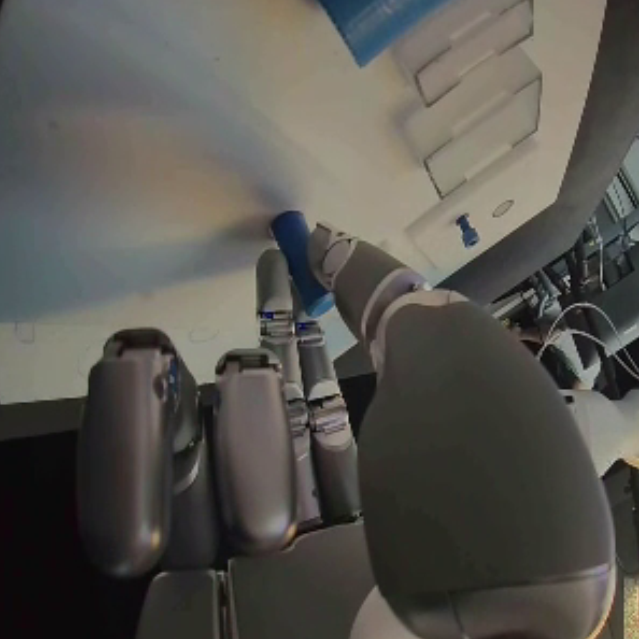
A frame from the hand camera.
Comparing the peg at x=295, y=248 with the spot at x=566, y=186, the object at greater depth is the spot at x=566, y=186.
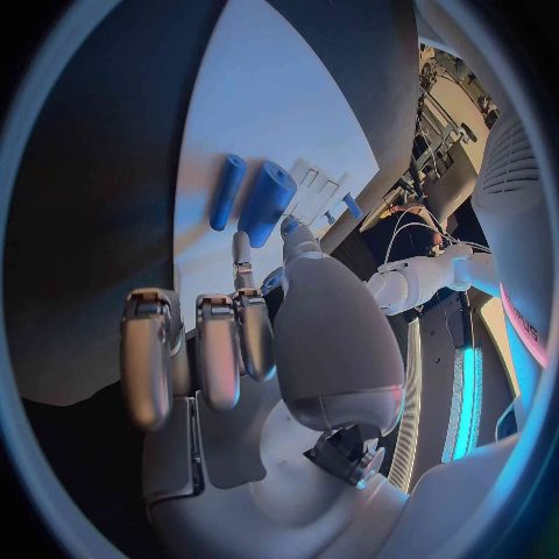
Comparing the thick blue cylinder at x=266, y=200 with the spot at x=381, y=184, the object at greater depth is the spot at x=381, y=184.
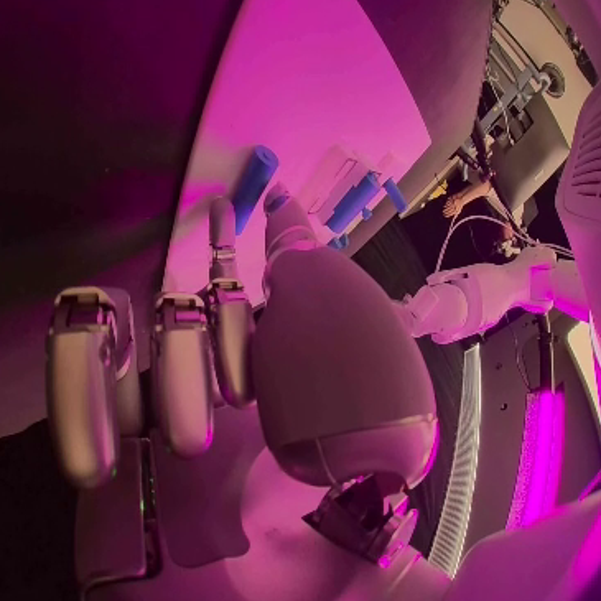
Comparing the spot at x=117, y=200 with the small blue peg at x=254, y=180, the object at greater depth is the small blue peg at x=254, y=180.
